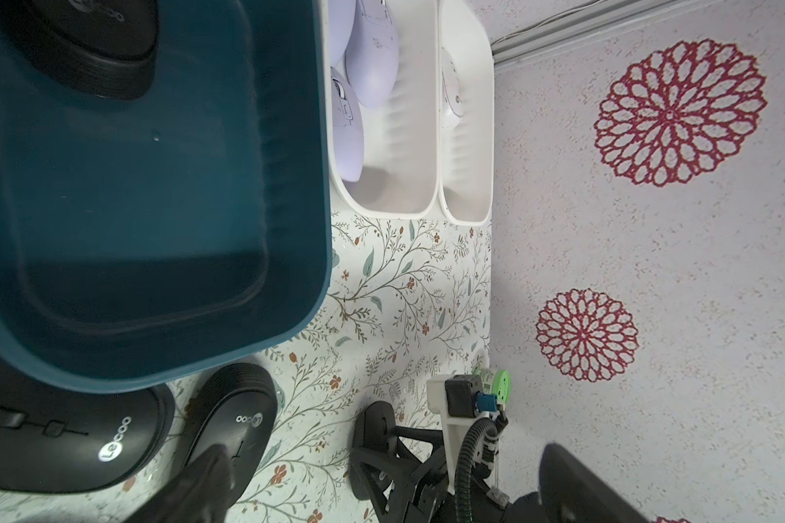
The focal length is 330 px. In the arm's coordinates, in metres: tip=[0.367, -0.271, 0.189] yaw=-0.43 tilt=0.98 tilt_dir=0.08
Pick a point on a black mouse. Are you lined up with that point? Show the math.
Black mouse: pixel (82, 37)
Going straight down, the gripper lands at: (204, 373)
Offset right in the image ≈ -0.036 m
Offset up in the image ≈ 0.153 m
Image right, in the arm's axes = (cos(yaw), sin(yaw)) = (cos(-0.43), sin(-0.43)) = (0.909, -0.417)
Image up, in the arm's axes = (-sin(yaw), cos(yaw)) = (0.417, 0.909)
Move = offset right * image right + offset up * image up = -0.036 * (0.909, -0.417) + 0.153 * (0.417, 0.909) = (0.031, 0.154) m
New position = tip + move = (0.367, -0.271) + (0.031, 0.154) = (0.398, -0.117) m
Length of the move = sqrt(0.031^2 + 0.154^2) = 0.157 m
Lined up (within 0.02 m)? 0.157 >= 0.02, so no
